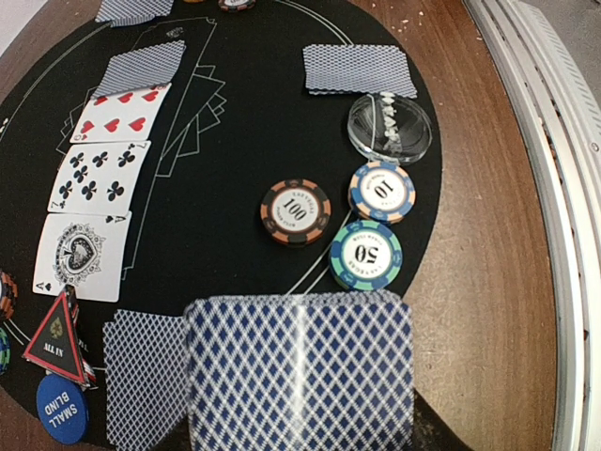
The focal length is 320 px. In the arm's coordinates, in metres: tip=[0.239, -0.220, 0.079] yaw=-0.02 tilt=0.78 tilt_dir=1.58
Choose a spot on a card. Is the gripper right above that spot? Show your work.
Card: at (80, 249)
Spot straight below the gripper: (312, 398)
Error right in the picture ≈ -0.161 m
Error up in the picture ≈ 0.069 m
Picture right, in the arm's axes = (cos(yaw), sin(yaw)) = (cos(-0.02), sin(-0.02)) = (1.000, -0.020)
Picture up, in the arm's axes = (-sin(yaw), cos(yaw)) = (0.020, 1.000)
Move = error right × picture right + error up × picture up = -0.161 × (1.000, -0.020) + 0.069 × (0.020, 1.000) = (-0.160, 0.072) m
Target = tip + move = (0.239, -0.220) + (-0.160, 0.072) = (0.079, -0.148) m
Length of the move = √((-0.160)² + 0.072²) = 0.175 m
Lined up (within 0.02 m)? 0.175 ≥ 0.02, so no
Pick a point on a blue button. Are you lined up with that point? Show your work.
Blue button: at (63, 413)
Spot straight below the gripper: (312, 398)
Error right in the picture ≈ -0.162 m
Error up in the picture ≈ -0.044 m
Picture right, in the arm's axes = (cos(yaw), sin(yaw)) = (cos(-0.02), sin(-0.02)) = (1.000, -0.020)
Picture up, in the arm's axes = (-sin(yaw), cos(yaw)) = (0.020, 1.000)
Move = error right × picture right + error up × picture up = -0.162 × (1.000, -0.020) + (-0.044) × (0.020, 1.000) = (-0.163, -0.041) m
Target = tip + move = (0.239, -0.220) + (-0.163, -0.041) = (0.076, -0.261) m
Length of the move = √((-0.163)² + (-0.041)²) = 0.168 m
Lined up (within 0.02 m)? 0.168 ≥ 0.02, so no
